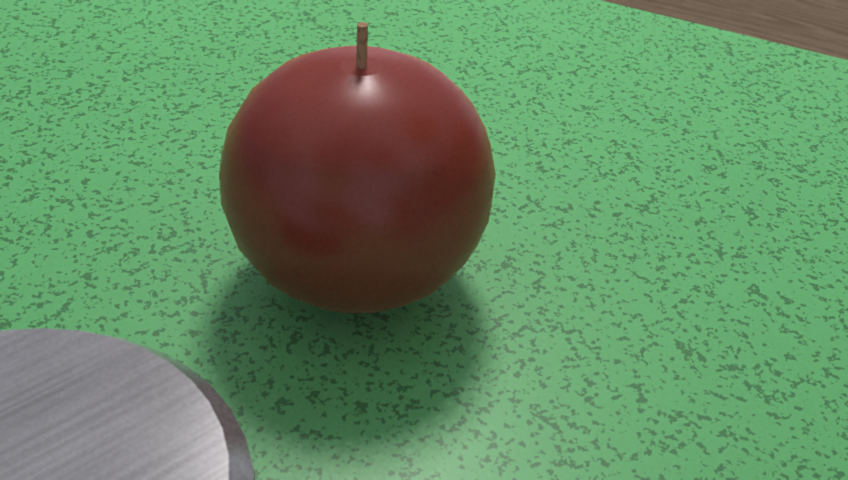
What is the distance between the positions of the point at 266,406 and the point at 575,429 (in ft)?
0.229

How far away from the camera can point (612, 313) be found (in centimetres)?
26.1

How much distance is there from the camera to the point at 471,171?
228 mm

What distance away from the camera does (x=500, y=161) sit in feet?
1.035

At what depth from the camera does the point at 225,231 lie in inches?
10.95

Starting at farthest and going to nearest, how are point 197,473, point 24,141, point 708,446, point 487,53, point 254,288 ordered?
point 487,53
point 24,141
point 254,288
point 708,446
point 197,473

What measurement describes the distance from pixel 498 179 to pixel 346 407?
0.105 m

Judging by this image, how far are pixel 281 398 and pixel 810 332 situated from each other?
13.5cm

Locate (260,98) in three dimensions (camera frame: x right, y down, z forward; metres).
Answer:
(-0.037, -0.032, 0.229)

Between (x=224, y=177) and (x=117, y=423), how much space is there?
0.075 m

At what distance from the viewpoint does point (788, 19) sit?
77.72 inches

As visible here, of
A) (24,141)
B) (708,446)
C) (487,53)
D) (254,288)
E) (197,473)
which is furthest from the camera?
(487,53)

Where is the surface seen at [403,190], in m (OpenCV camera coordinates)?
(-0.004, -0.011, 0.217)

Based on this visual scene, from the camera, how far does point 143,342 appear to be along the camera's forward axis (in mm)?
242

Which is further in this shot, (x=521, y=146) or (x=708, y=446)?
(x=521, y=146)

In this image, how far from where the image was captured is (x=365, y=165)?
215 mm

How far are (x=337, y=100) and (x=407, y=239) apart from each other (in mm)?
34

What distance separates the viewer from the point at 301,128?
21.8cm

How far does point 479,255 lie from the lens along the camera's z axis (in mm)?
277

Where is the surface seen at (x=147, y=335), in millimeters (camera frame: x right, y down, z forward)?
(-67, 23, 244)

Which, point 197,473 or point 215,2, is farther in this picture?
point 215,2

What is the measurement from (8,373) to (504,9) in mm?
274

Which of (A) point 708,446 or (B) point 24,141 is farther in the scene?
(B) point 24,141
